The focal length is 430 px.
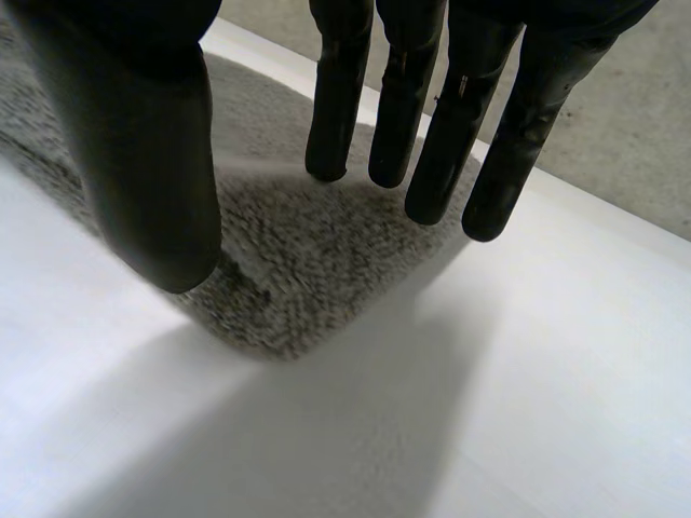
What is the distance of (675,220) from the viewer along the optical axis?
1.728 ft

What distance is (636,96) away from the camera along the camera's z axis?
51.4cm

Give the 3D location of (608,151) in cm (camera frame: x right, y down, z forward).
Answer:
(34.5, -13.4, 54.5)

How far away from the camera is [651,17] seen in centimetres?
48.6

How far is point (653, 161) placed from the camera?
0.523 meters

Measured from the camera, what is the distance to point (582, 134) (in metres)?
0.555

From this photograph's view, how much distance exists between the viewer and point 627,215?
1.750ft

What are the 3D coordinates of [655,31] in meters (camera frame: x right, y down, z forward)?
(0.363, -0.259, 0.488)

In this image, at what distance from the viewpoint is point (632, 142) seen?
1.734ft

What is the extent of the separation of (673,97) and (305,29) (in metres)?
0.547

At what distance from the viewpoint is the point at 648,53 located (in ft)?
1.627

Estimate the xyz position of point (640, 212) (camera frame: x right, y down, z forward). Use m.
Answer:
(0.386, -0.056, 0.545)

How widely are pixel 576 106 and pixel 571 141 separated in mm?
45

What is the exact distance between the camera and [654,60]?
0.495 metres

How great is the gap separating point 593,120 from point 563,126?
35 mm
